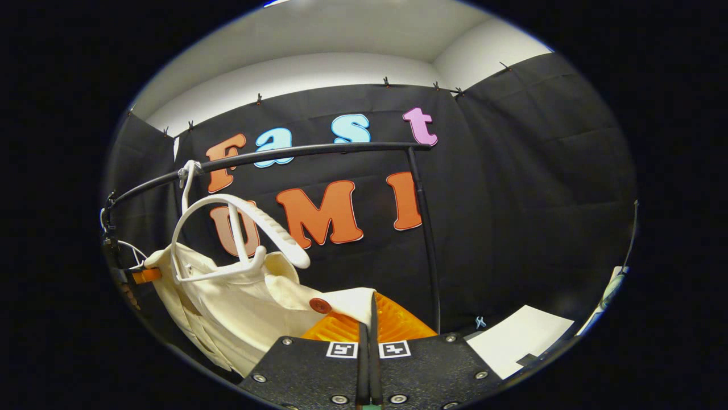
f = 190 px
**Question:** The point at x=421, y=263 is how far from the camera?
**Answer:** 869mm

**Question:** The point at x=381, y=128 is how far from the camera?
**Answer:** 869mm

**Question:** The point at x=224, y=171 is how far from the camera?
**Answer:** 742mm

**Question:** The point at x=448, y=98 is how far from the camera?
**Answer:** 946mm

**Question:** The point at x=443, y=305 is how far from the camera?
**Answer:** 886mm

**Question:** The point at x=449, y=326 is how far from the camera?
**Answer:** 892mm

